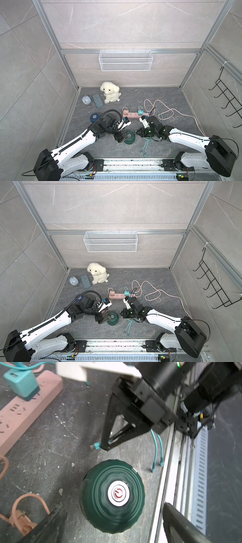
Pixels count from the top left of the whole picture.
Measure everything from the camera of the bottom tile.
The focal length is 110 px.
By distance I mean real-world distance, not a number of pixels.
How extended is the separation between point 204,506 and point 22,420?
17.20 inches

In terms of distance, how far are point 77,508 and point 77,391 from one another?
0.263 m

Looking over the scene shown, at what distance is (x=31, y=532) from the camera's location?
63 mm

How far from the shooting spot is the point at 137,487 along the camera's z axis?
5.42 inches

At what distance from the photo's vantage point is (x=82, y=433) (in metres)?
0.254

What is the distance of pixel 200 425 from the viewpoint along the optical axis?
37.3 cm

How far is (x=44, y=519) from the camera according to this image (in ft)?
0.245

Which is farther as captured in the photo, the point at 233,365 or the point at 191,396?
the point at 191,396

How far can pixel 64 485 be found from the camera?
213 mm

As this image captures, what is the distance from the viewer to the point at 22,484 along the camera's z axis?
194mm

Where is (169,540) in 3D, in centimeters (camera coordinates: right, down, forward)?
(3.5, 6.0, 8.7)

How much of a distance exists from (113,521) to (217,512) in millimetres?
311

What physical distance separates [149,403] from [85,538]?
22.7 cm

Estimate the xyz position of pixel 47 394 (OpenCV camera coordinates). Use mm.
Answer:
(-159, -119, 229)

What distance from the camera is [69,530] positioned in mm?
196

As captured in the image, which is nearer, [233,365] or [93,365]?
[93,365]
